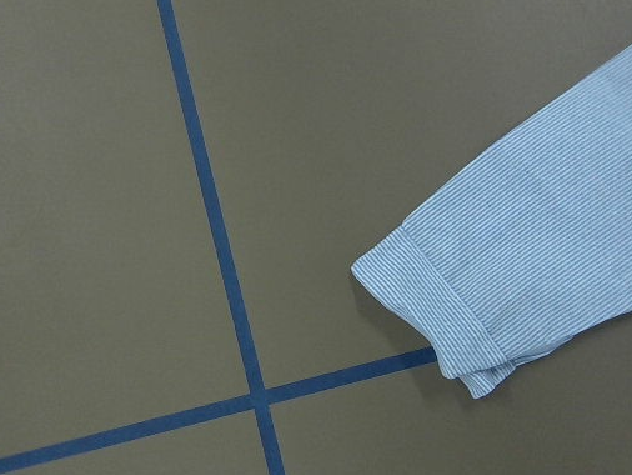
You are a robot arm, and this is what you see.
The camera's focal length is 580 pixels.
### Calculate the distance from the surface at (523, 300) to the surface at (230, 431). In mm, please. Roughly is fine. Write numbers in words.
Two hundred four millimetres.

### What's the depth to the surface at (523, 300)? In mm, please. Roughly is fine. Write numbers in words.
Three hundred sixty-six millimetres.

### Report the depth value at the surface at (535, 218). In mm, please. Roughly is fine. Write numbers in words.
Three hundred eighty-two millimetres.

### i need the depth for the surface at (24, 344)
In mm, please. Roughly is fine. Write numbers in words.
Three hundred eighty-nine millimetres.

